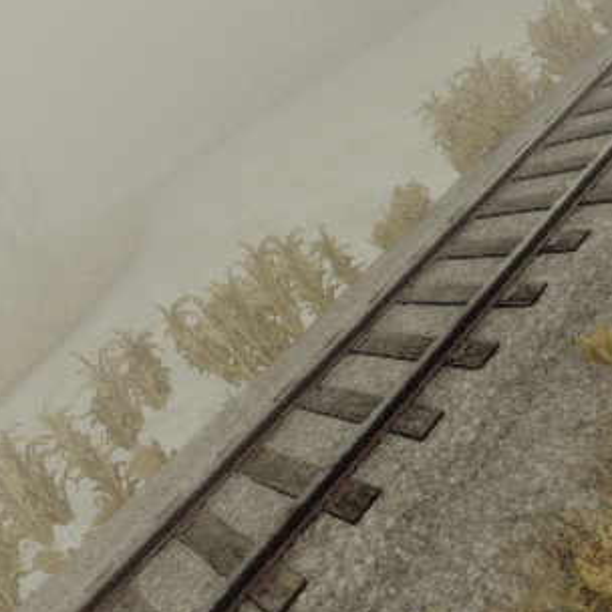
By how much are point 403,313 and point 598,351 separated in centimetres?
269

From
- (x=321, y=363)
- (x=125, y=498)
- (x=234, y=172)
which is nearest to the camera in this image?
(x=321, y=363)

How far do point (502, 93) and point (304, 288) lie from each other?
7.26 meters

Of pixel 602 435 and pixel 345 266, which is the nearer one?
pixel 602 435

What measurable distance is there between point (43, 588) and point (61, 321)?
51.0 feet

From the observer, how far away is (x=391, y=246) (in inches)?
448

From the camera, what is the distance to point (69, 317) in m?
22.0

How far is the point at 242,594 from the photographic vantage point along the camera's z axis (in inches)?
227

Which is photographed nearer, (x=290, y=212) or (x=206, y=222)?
(x=290, y=212)

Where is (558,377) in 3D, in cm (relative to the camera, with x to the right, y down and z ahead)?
(222, 59, 638)

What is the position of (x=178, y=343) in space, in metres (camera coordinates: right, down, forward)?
(-2.45, 0.66, 12.04)

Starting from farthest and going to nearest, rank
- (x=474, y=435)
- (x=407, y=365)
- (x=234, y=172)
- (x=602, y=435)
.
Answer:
(x=234, y=172) → (x=407, y=365) → (x=474, y=435) → (x=602, y=435)

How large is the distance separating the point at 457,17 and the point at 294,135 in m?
12.2

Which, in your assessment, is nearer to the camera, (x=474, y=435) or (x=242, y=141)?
(x=474, y=435)

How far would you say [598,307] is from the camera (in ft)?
22.7

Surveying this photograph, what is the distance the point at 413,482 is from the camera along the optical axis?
5.99 m

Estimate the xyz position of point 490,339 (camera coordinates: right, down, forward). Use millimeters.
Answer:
(1835, 288, 7119)

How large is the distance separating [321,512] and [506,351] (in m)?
2.39

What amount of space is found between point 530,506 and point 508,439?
0.76 meters

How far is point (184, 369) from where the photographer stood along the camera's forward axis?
1356 cm

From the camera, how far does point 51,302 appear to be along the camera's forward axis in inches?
956

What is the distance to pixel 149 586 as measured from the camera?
6.60 m
